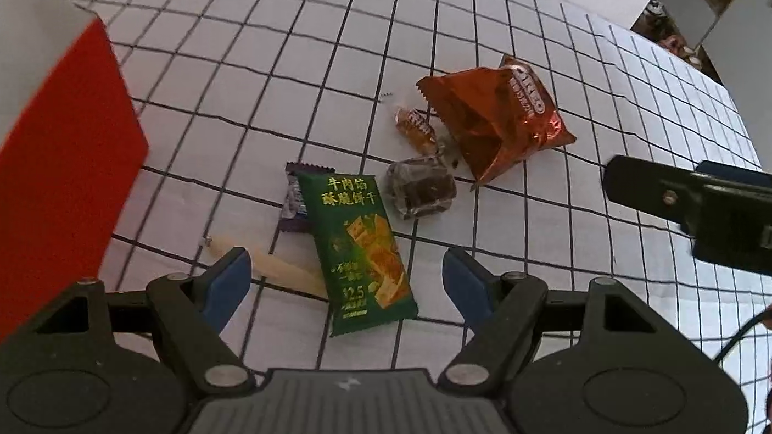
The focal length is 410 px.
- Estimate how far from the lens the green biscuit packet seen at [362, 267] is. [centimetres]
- 19.9 centimetres
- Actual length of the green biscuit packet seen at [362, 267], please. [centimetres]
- 8.2 centimetres
